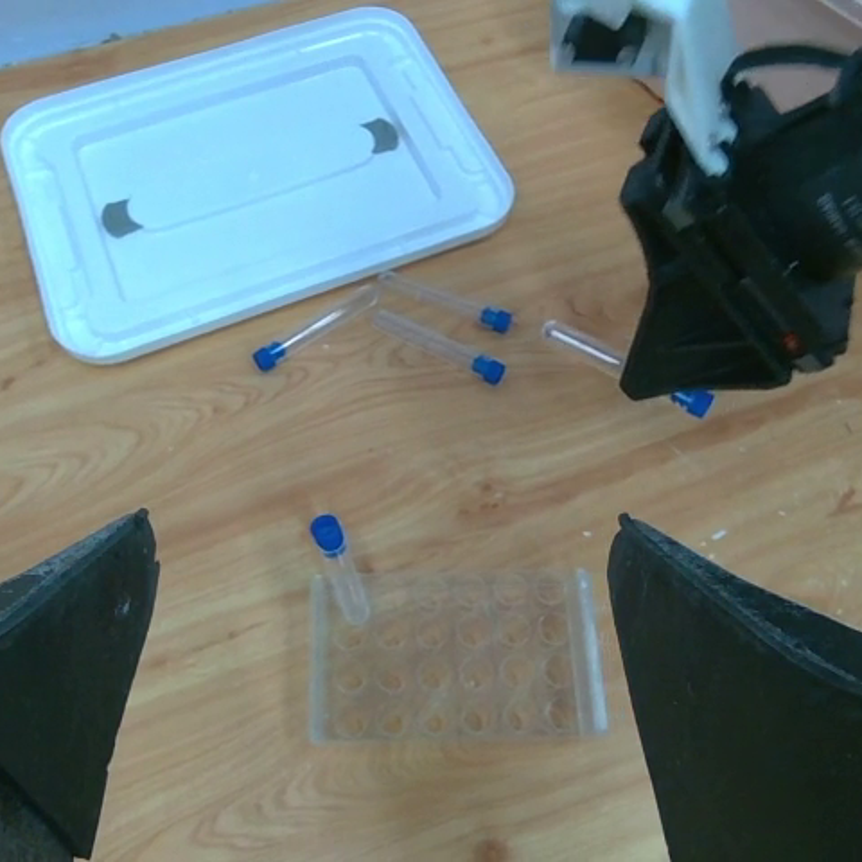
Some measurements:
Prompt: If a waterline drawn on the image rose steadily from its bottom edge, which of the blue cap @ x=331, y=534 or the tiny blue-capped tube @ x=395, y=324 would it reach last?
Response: the tiny blue-capped tube

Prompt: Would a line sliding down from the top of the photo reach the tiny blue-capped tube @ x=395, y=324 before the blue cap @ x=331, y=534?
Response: yes

